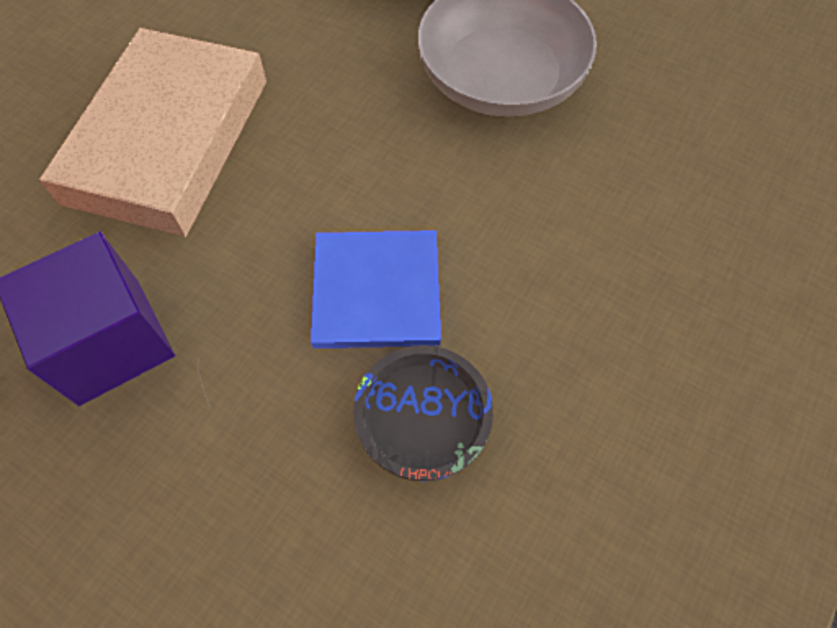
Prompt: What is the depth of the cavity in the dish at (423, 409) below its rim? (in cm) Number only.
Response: 0.9

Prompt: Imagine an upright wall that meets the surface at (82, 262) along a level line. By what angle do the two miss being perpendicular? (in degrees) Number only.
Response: 0

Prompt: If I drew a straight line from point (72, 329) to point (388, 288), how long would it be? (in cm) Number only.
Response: 13.3

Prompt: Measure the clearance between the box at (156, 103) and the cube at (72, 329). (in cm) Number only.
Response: 3.0

